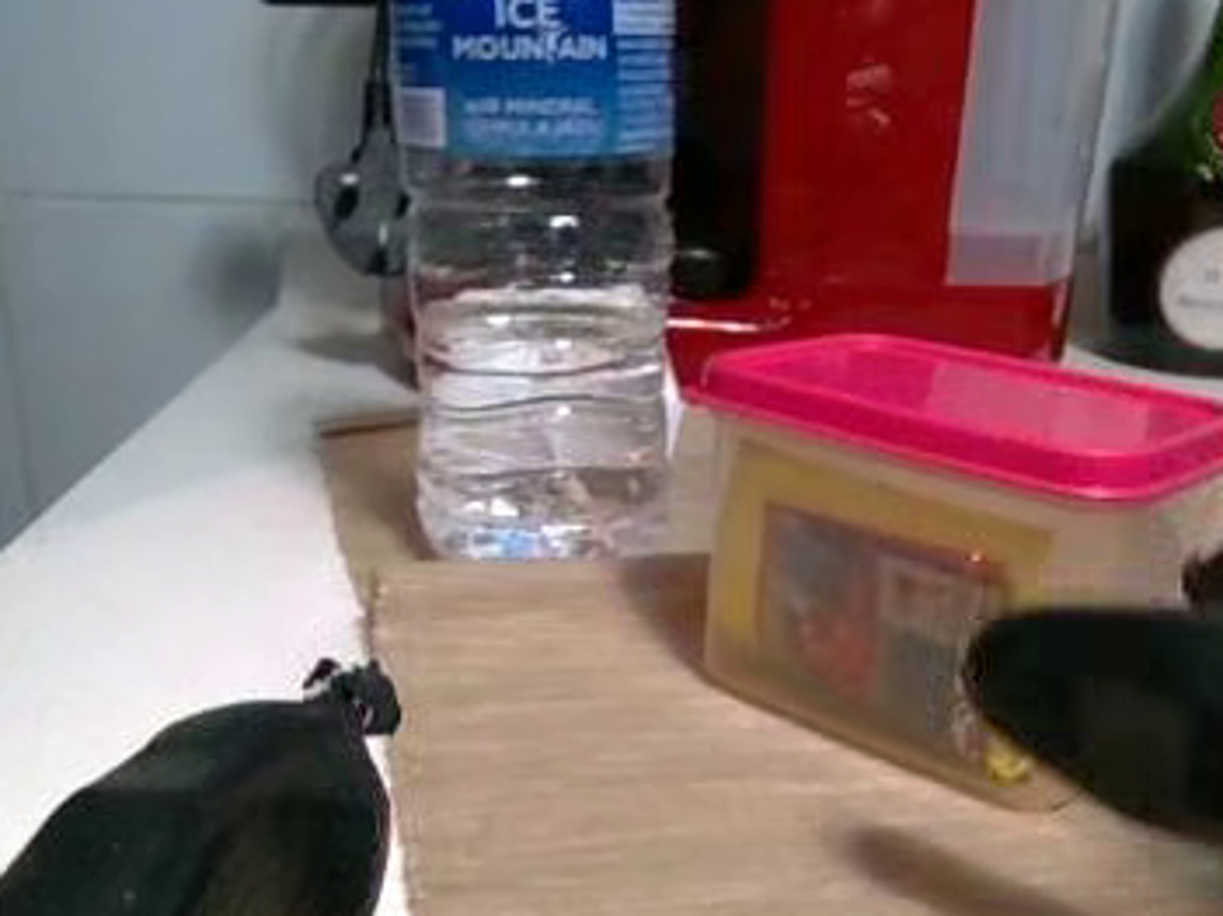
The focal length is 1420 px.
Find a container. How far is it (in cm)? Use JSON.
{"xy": [918, 489], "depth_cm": 23.8}
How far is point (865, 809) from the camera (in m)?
0.240
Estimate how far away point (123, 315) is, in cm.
69.1
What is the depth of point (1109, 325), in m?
0.659
